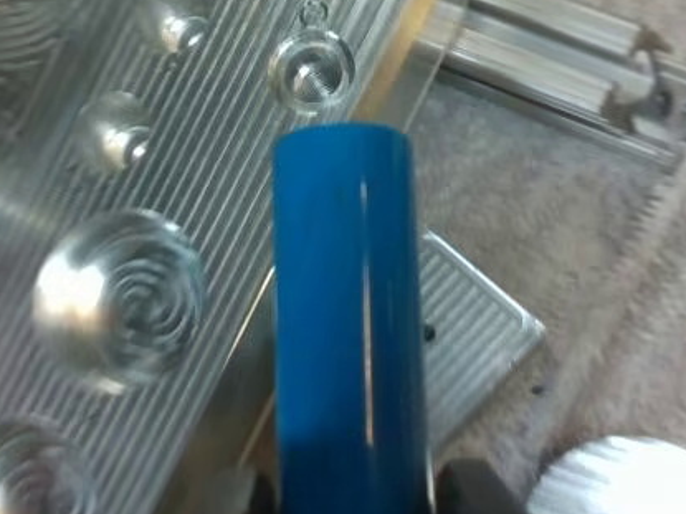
1. the blue cylinder located at (347, 314) further than 180 millimeters from cam
(Y/N)
N.
2. What's the 3D distance the point at (382, 486) to the blue cylinder located at (347, 314)? In mm, please.
15
3. Tell me the distance between the point at (543, 240) and the point at (257, 103). In mm, please.
87
